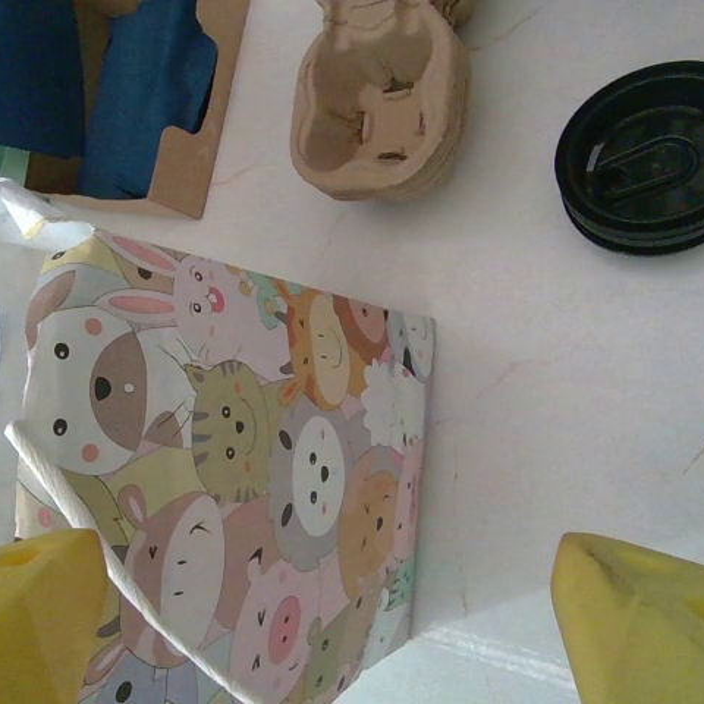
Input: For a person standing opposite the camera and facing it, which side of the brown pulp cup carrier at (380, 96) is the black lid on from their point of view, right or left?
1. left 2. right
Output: 1.
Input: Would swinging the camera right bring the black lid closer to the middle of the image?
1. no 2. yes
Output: 2.
